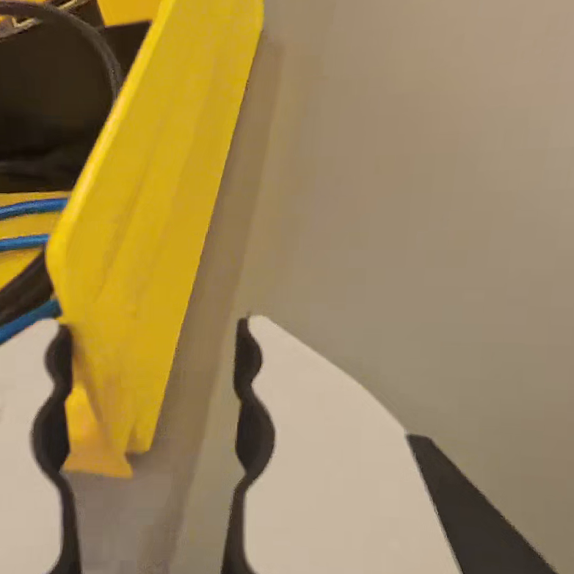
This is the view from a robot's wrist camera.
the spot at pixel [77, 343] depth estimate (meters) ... 0.129
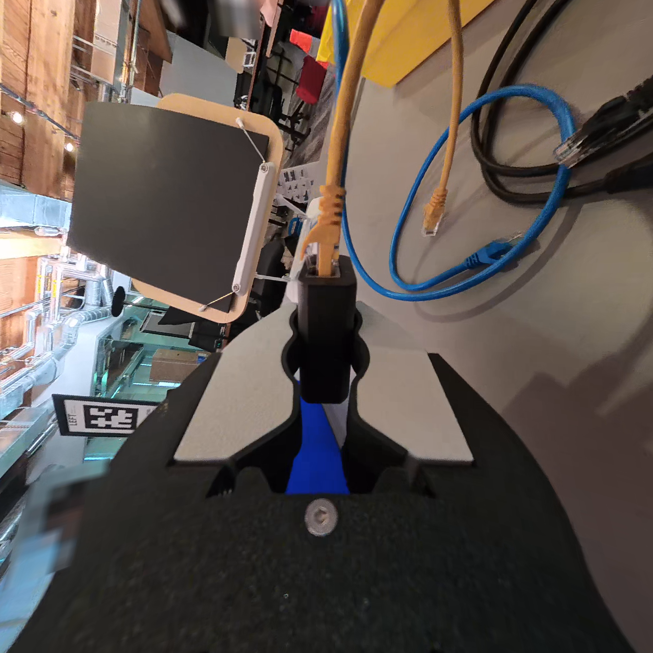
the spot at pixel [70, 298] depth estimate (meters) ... 4.901
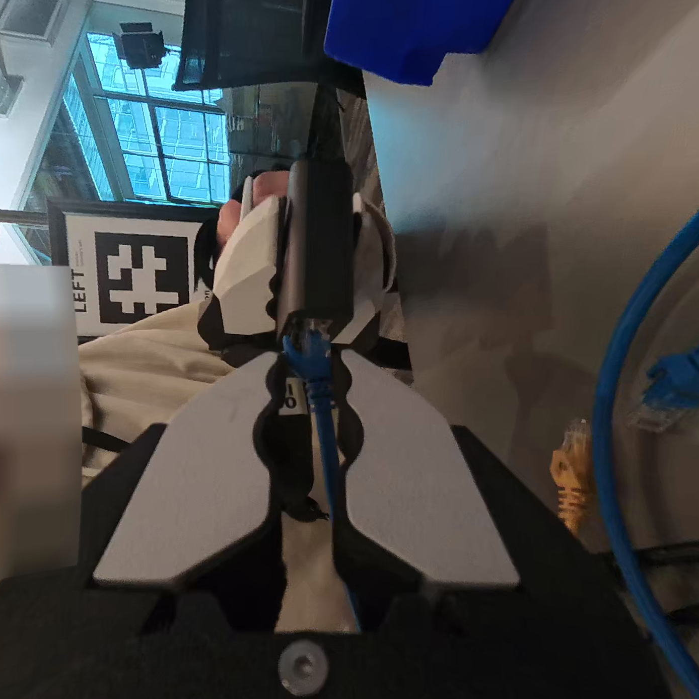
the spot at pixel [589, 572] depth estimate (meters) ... 0.065
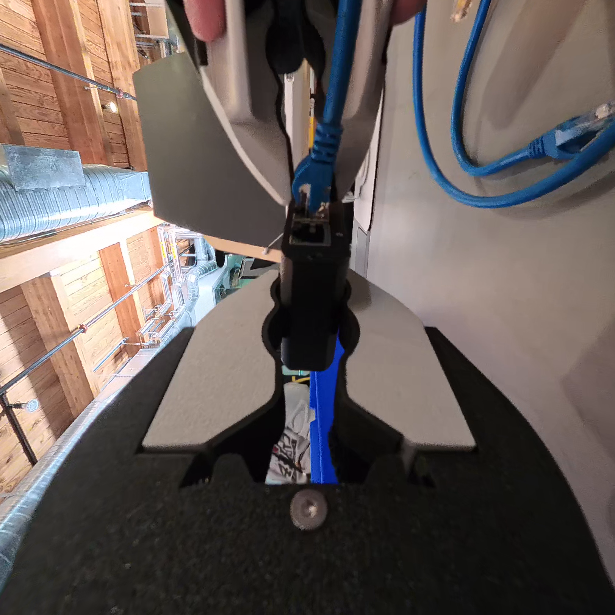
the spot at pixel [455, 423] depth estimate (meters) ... 0.066
